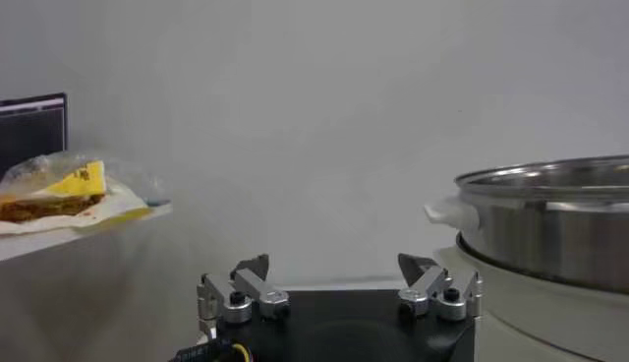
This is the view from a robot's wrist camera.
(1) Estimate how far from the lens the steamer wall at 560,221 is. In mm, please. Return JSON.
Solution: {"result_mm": 239}
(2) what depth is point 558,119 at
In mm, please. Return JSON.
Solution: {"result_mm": 590}
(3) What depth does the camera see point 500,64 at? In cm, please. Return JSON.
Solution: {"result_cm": 59.6}
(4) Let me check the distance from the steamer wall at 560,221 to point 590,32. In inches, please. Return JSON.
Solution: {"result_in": 21.1}
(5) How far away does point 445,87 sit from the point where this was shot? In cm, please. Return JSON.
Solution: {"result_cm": 61.6}
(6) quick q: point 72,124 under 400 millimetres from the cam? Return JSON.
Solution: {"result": false}
